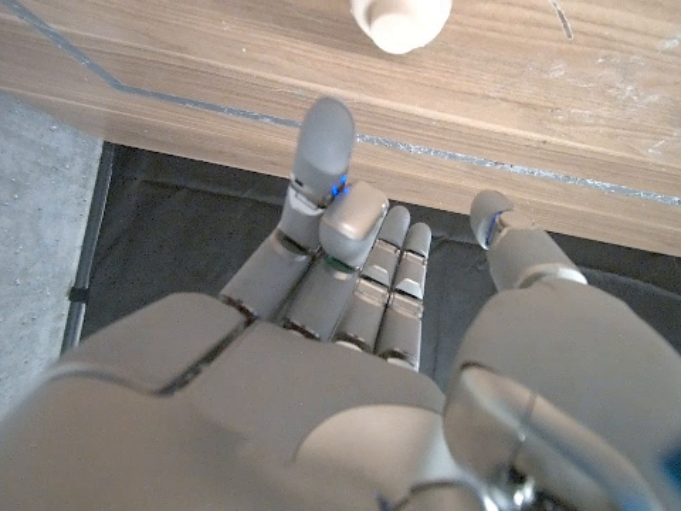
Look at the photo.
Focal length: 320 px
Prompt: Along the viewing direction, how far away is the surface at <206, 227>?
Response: Approx. 0.631 metres.

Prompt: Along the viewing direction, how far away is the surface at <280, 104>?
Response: Approx. 0.327 metres.

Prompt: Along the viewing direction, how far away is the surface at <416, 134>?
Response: Approx. 0.320 metres.

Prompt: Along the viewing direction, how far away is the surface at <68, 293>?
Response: Approx. 0.647 metres.

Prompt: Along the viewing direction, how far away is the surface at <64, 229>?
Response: Approx. 0.623 metres.

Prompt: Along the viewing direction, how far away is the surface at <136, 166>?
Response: Approx. 0.648 metres.

